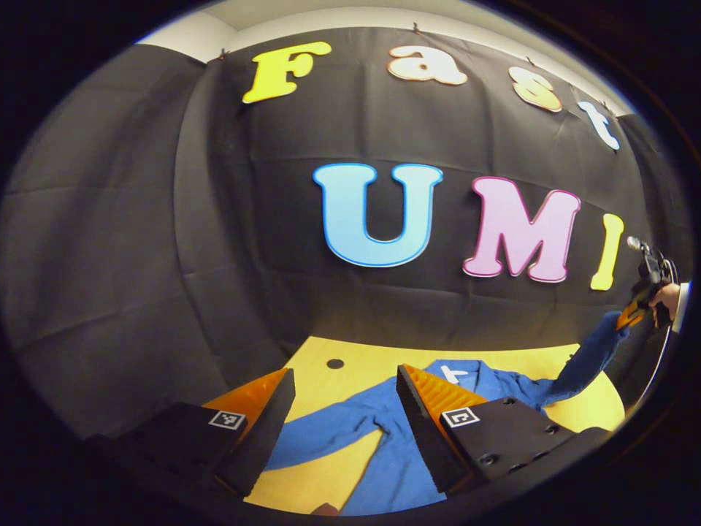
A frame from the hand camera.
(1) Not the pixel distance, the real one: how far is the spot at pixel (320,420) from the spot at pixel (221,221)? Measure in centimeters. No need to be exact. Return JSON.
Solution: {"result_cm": 69}
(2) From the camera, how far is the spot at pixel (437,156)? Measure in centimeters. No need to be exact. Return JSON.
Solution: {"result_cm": 50}
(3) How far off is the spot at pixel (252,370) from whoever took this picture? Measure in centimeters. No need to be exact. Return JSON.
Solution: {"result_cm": 75}
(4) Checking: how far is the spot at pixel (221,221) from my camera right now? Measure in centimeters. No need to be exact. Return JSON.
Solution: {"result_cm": 65}
